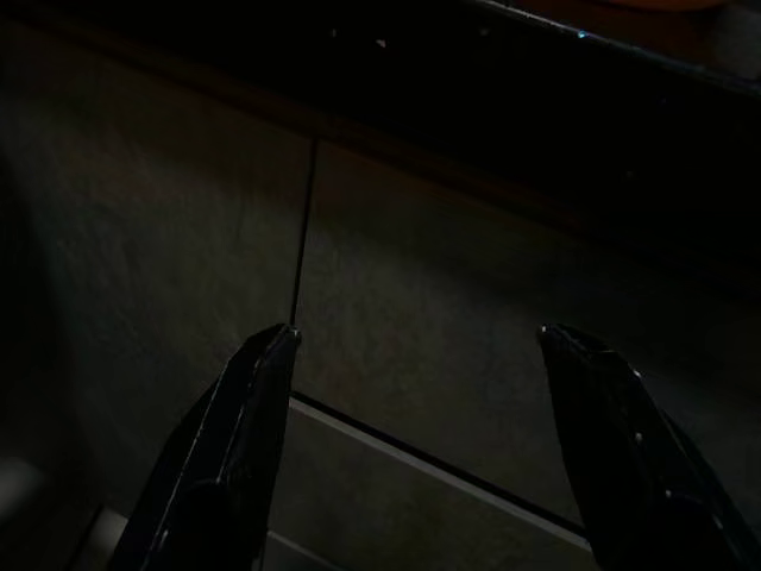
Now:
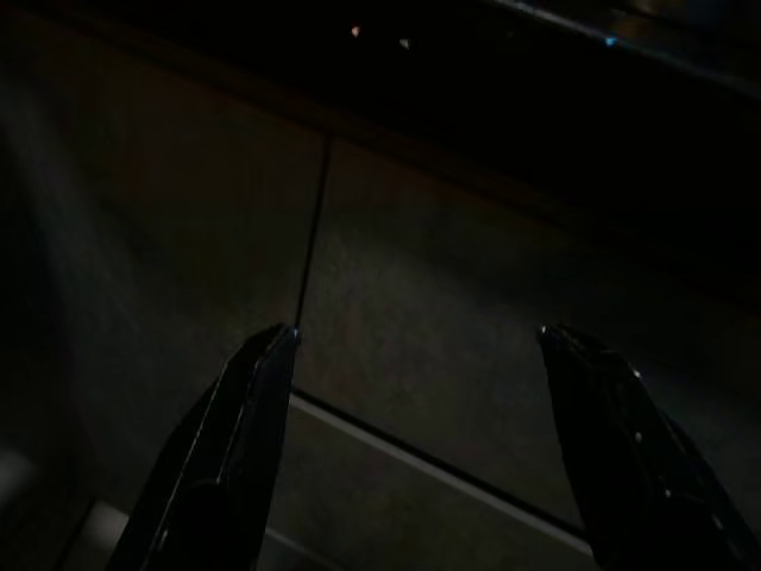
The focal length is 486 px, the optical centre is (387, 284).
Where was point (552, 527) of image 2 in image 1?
[552, 525]
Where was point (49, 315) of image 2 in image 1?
[50, 324]
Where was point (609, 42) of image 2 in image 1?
[581, 36]
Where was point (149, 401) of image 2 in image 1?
[150, 407]
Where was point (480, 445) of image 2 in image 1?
[478, 444]
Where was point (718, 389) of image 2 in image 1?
[712, 382]
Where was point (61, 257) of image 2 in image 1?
[59, 266]
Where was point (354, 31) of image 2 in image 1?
[332, 33]
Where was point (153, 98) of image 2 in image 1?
[143, 106]
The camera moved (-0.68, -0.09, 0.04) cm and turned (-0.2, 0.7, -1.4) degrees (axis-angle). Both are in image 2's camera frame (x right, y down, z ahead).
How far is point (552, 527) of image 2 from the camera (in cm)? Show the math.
Same point in image 1: (552, 525)
Lens distortion: small
With the camera's turn undone = (552, 525) rotated by (0.2, -0.7, 1.4) degrees = (539, 526)
Shift in x = 539 - 552 = -13 px
Pixels from centre = 539 - 387 = 152 px
Depth = (focal length * move right - pixels from centre * move ahead) / shift = (486 * (-0.68) - 152 * 0.04) / (-13) = (-330.48 - 6.08) / (-13) = -336.56 / (-13) = 25.9 cm
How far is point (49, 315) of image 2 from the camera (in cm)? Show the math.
Same point in image 1: (50, 324)
Lens distortion: small
With the camera's turn undone = (50, 324) rotated by (0.2, -0.7, 1.4) degrees = (40, 314)
Shift in x = 40 - 49 = -9 px, too small to triangulate
Depth by eye ~ 35.7 cm
